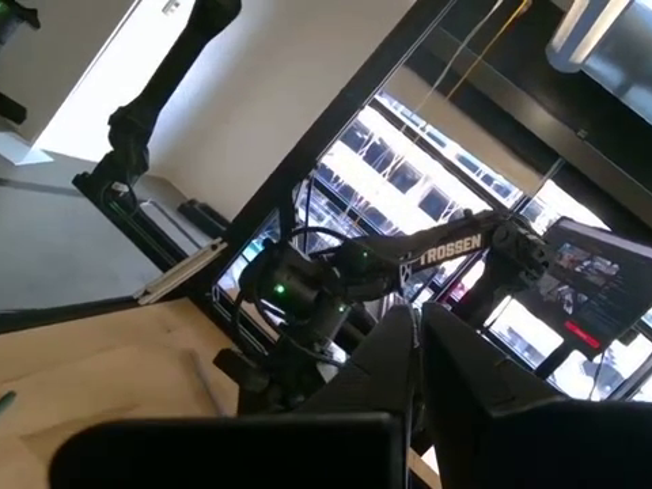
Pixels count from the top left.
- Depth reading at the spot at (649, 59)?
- The camera sees the spot at (649, 59) at a depth of 2.22 m.
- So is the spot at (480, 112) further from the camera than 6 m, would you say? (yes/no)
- no
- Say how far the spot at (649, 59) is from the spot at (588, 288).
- From the spot at (649, 59) to the spot at (588, 288) it is 1.94 m.
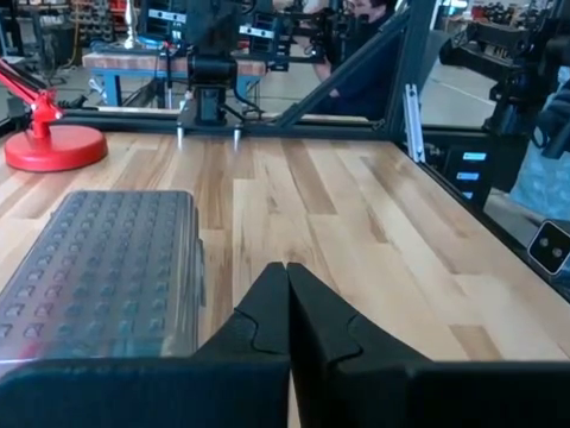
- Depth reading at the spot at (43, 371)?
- The camera sees the spot at (43, 371) at a depth of 0.03 m.
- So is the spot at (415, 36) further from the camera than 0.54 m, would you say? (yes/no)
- yes
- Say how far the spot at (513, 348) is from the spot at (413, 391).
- From the spot at (513, 348) to the spot at (413, 391) it is 0.34 m.
